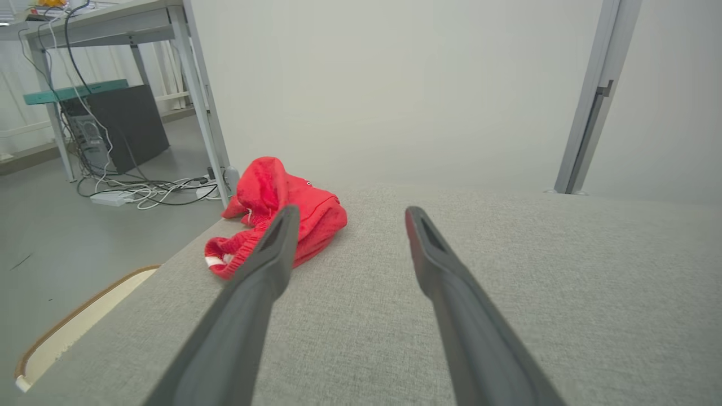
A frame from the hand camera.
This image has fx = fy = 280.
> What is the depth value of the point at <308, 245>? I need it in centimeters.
About 29.1 cm from the camera.
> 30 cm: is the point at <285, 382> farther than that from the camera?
no
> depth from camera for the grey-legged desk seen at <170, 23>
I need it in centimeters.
Maybe 89.9 cm.
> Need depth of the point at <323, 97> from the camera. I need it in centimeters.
Estimated at 74.9 cm.
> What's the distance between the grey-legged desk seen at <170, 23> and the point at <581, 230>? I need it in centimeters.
Estimated: 123.9 cm.
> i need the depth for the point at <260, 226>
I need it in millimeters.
Somewhere near 301 mm.
